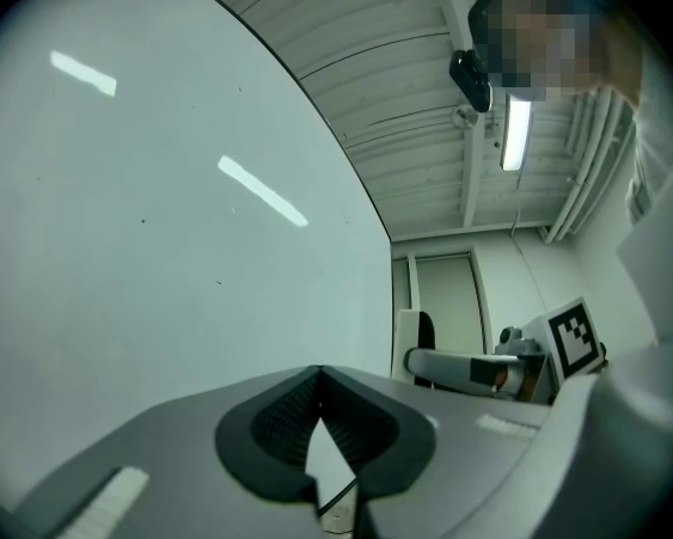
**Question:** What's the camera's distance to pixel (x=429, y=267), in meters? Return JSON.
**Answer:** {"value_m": 2.081}

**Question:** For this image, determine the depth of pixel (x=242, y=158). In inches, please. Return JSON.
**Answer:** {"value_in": 6.9}

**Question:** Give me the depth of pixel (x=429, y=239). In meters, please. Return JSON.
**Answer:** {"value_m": 2.136}

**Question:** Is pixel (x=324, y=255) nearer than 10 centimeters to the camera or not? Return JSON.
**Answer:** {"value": false}

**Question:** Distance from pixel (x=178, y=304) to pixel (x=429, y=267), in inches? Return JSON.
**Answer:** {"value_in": 92.0}

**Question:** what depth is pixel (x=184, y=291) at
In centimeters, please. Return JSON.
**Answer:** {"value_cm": 11.2}

